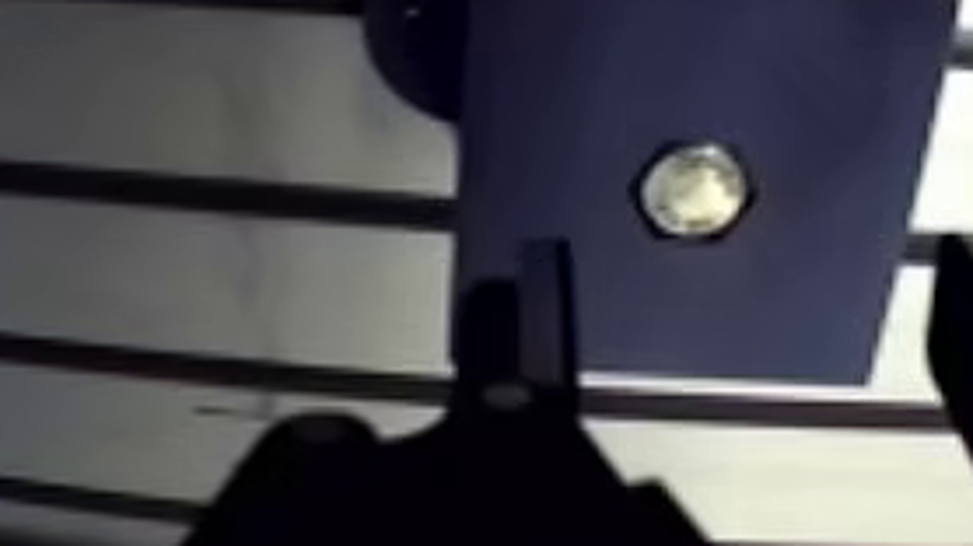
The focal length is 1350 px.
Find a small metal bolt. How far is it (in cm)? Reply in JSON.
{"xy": [698, 183], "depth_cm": 20.9}
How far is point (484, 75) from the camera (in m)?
0.201
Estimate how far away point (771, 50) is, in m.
0.199
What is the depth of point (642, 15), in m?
0.197
